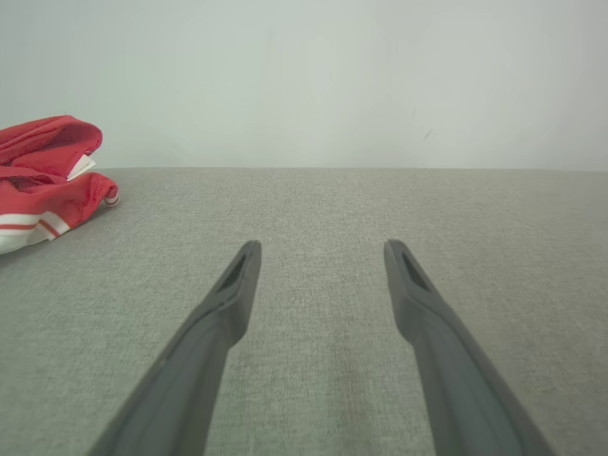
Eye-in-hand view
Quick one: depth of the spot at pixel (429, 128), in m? I'd estimate 0.530m.
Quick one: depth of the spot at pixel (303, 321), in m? I'd estimate 0.175m.
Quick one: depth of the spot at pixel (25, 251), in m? I'd estimate 0.238m.
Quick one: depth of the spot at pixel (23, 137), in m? I'd estimate 0.262m.
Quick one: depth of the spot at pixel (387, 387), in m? I'd estimate 0.144m.
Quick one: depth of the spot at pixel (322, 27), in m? I'd estimate 0.452m.
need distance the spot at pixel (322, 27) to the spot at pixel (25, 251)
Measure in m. Roughly 0.448m in a straight line.
